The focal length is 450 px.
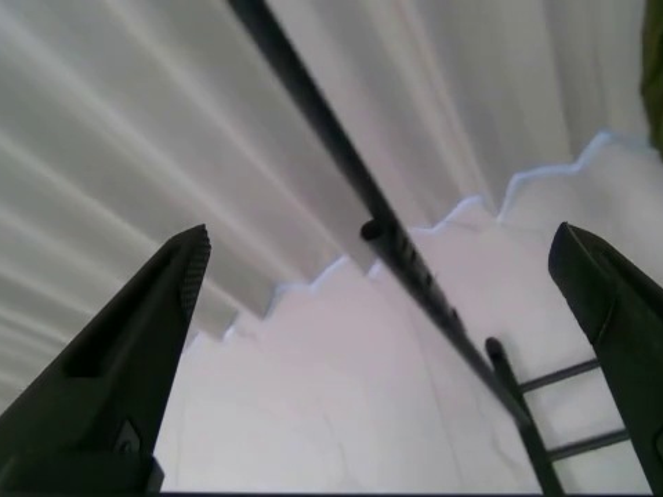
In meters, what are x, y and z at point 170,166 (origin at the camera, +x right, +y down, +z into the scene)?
(-0.373, -0.192, 1.051)

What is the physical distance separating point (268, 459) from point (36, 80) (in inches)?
39.97

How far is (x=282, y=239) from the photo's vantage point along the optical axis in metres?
1.312

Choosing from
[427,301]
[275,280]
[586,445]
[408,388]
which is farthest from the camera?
[275,280]

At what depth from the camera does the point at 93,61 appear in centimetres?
84.5

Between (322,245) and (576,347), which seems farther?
(322,245)

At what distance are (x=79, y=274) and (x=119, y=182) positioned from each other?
33.7 cm

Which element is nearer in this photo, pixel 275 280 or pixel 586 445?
pixel 586 445

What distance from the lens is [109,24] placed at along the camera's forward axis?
0.806 meters

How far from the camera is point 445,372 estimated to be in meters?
1.082

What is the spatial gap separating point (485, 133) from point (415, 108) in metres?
0.190

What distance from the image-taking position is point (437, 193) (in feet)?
4.172

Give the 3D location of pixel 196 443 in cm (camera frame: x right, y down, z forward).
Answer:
(-39.7, 58.0, 132.8)

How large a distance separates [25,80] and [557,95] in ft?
3.667

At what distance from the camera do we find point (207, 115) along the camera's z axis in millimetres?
986

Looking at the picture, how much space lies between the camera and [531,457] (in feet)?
2.823

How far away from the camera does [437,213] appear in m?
1.314

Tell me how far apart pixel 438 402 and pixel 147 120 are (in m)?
0.913

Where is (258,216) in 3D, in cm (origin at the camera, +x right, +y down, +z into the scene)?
(-19.5, -8.9, 122.7)

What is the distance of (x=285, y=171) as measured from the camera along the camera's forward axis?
1.106 meters

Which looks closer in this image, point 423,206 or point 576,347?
point 576,347

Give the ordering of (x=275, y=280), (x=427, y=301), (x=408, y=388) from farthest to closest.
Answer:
(x=275, y=280) → (x=408, y=388) → (x=427, y=301)

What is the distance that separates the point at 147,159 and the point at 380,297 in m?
0.717
